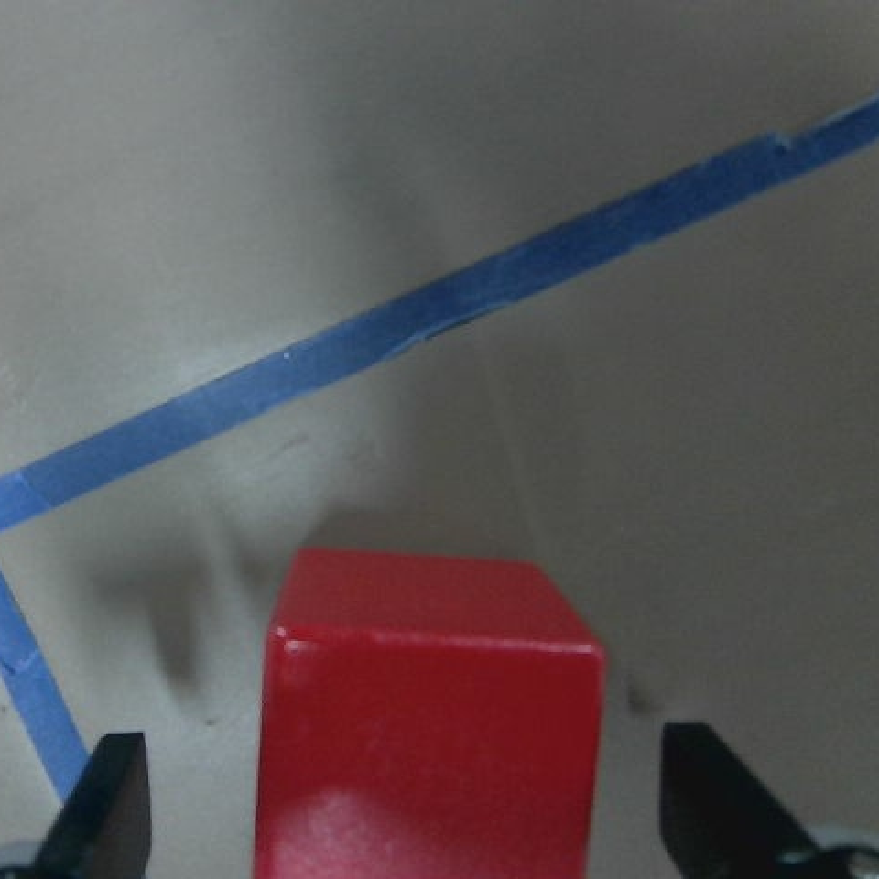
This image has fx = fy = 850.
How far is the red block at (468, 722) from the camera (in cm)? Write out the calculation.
Real size ≈ 4.9 cm
Endpoints: (260, 712), (601, 729)
Size in the image = √((601 − 260)² + (729 − 712)²) = 341 px
Depth = focal length × real size / size in the image = 850 × 4.9 / 341 = 12.2 cm
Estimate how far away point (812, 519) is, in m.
0.166
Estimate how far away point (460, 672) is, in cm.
12.1
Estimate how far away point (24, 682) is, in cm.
17.7
